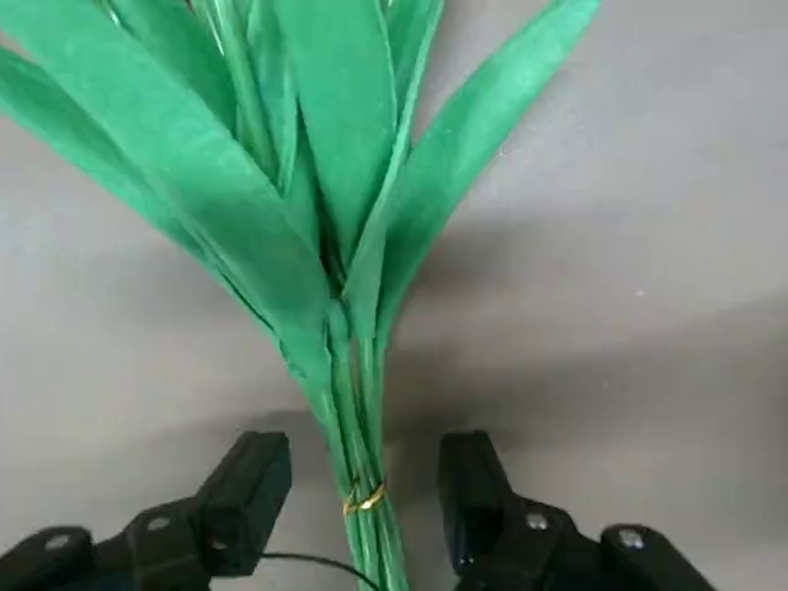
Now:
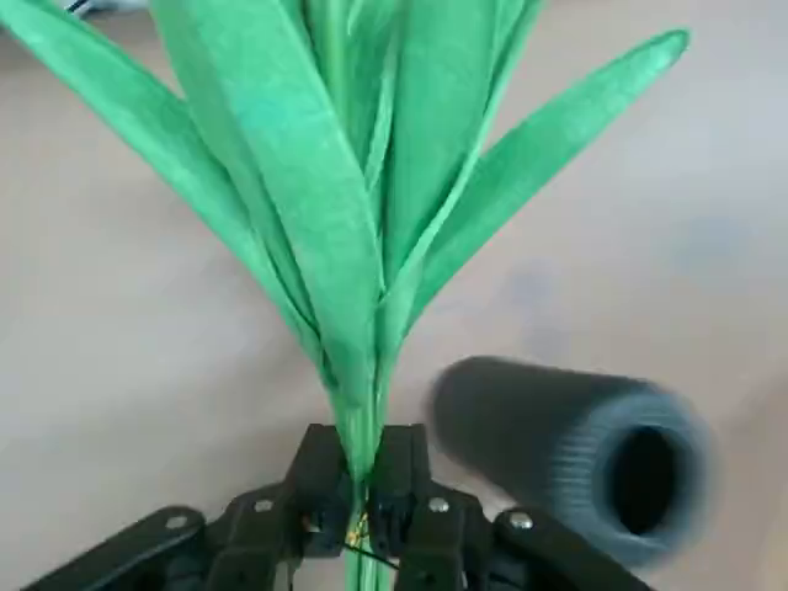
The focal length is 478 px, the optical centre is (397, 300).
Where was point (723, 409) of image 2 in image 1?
out of view
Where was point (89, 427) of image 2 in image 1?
[105, 260]
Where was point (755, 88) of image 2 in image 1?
out of view
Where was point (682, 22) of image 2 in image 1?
out of view
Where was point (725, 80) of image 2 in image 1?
out of view
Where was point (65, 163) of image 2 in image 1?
out of view
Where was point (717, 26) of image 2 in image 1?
out of view
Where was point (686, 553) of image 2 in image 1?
out of view
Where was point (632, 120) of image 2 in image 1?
out of view
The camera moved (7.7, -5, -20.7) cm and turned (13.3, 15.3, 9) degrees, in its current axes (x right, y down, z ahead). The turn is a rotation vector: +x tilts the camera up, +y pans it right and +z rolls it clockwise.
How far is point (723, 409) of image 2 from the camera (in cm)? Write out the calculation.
In image 1: out of view, so can't triangulate
Depth ≈ 47.5 cm
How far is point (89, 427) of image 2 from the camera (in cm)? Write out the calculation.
In image 1: (105, 260)
Lens distortion: small
Without the rotation = (105, 260) rotated by (-13.3, -15.3, -9) degrees = (-114, 447)
Parallax in x = -114 - 89 = -203 px
Pixels from centre = -114 - 397 = -511 px
Depth = (focal length × move right - pixels from centre × move ahead) / parallax = (478 × 7.7 - (-511) × (-20.7)) / (-203) = (3680.6 - 10577.7) / (-203) = -6897.1 / (-203) = 34.0 cm
